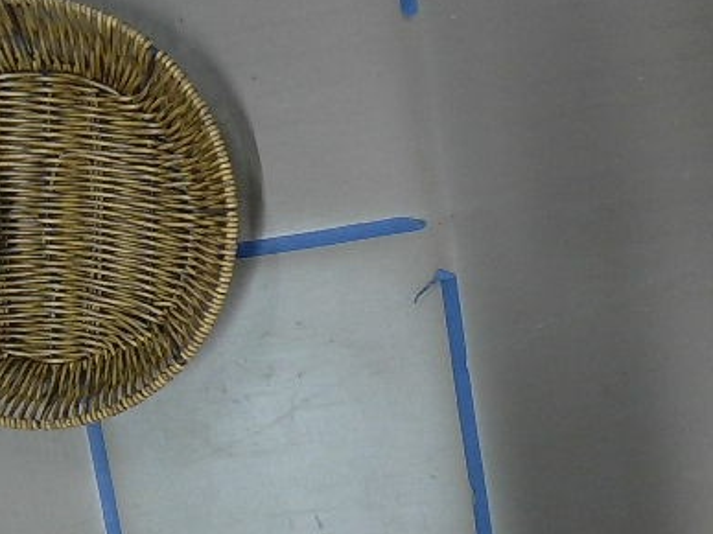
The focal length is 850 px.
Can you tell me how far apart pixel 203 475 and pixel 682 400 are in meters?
0.30

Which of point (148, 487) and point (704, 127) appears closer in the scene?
point (704, 127)

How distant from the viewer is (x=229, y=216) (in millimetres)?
496

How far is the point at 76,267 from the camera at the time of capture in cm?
52.7

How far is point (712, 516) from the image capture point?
0.51 metres

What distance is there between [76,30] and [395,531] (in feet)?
1.16

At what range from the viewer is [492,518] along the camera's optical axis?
1.716ft

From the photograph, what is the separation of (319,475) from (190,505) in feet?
0.28

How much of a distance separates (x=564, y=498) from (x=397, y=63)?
11.19 inches

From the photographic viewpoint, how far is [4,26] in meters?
0.50

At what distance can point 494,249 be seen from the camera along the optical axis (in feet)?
1.69

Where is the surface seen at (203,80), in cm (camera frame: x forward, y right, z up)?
(52.3, -9.2, 11.2)

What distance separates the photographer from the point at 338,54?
1.695 feet

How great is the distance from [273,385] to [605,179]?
0.24 meters

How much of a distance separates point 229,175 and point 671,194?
26.0 centimetres

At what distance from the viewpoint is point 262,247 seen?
20.68 inches

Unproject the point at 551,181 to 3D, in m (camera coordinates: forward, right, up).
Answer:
(0.511, 0.117, 0.051)

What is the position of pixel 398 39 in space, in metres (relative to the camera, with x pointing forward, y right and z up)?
(0.514, 0.025, 0.134)

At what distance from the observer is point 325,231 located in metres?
0.52
